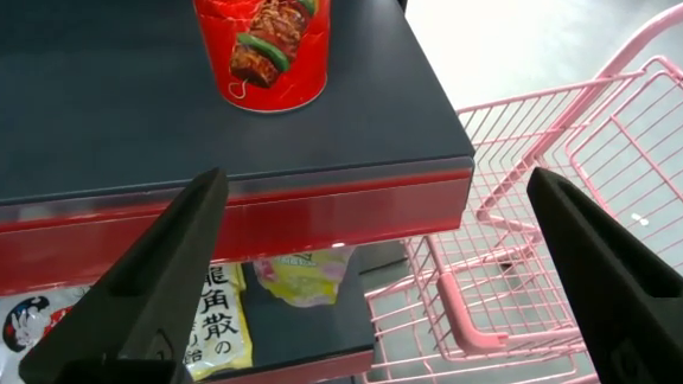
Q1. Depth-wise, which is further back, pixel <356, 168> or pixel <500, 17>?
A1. Pixel <500, 17>.

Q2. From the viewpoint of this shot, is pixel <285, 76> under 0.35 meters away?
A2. Yes.

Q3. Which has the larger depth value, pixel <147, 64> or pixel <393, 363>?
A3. Pixel <393, 363>.

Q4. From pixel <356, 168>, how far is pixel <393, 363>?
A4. 0.894 meters.

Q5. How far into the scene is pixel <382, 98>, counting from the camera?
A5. 0.240 meters.

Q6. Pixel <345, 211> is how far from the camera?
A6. 0.220 meters.

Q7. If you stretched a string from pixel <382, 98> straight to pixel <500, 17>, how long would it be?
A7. 2.078 meters.

